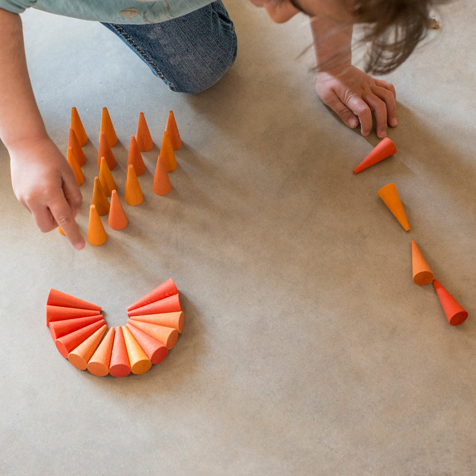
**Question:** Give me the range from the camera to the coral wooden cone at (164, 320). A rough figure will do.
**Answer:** 27 inches

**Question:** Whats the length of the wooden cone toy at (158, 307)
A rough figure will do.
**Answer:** 2 inches

